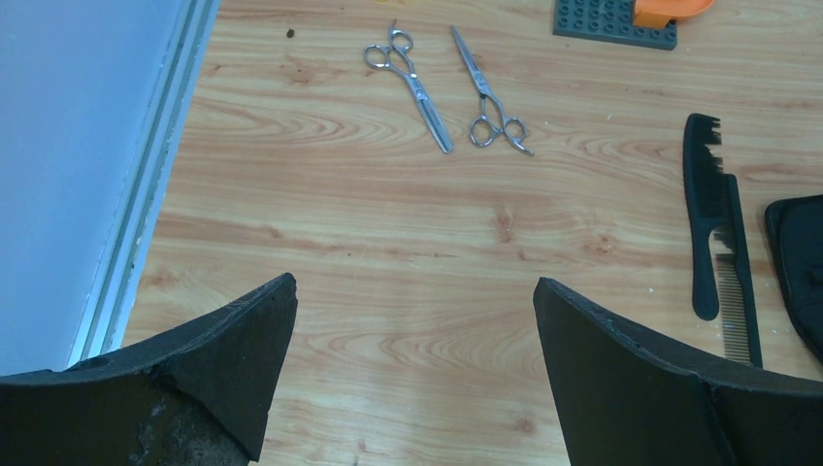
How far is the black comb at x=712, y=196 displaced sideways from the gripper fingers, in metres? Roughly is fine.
Right 0.28 metres
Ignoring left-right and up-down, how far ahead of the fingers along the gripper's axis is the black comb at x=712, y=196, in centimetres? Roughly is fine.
20 centimetres
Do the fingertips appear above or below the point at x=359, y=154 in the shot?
Below
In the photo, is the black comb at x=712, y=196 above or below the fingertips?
Above
